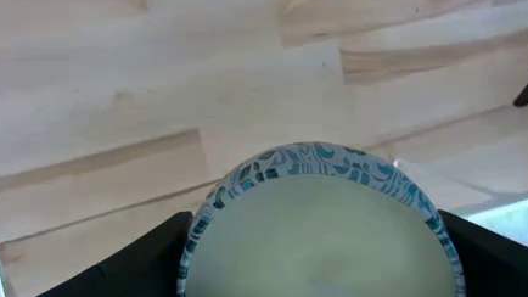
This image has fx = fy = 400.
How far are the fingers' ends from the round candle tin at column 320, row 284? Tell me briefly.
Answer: Around 2.4 centimeters, I'd say.
